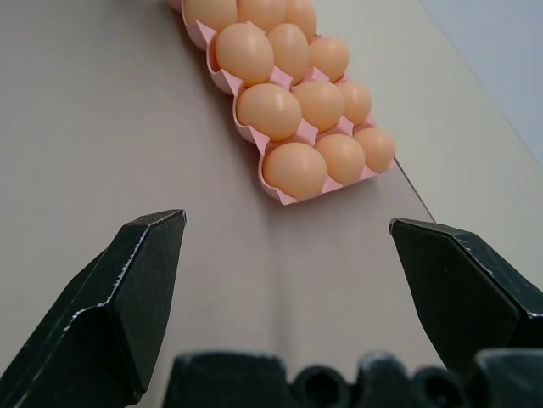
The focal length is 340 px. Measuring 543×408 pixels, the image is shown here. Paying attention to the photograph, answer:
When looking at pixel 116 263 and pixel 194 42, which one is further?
pixel 194 42

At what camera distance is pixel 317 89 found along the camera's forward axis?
25.0cm

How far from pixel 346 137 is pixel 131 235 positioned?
20.8 cm

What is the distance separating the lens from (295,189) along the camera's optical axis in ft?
0.701

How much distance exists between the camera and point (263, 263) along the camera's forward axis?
20.3 cm

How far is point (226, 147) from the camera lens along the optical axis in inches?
9.34

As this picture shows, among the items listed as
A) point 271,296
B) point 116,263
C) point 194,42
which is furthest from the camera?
point 194,42

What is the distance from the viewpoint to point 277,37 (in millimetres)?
255

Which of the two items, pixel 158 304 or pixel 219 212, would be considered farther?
pixel 219 212

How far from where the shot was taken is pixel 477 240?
72 mm

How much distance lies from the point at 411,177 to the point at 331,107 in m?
0.133

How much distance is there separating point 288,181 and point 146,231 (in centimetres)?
14.6

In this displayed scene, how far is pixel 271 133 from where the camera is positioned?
222mm

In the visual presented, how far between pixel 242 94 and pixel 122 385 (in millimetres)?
194

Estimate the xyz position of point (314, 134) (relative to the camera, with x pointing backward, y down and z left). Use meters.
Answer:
(-0.247, -0.051, -0.035)

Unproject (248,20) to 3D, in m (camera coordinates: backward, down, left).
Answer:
(-0.263, -0.144, 0.015)

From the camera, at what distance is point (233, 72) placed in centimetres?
22.6

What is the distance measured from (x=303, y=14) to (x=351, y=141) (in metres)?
0.122

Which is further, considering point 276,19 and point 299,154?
point 276,19

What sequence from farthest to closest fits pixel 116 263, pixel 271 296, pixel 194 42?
pixel 194 42 > pixel 271 296 > pixel 116 263

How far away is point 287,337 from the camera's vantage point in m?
0.186

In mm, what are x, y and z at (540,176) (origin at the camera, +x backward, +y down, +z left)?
(-510, -42, -422)
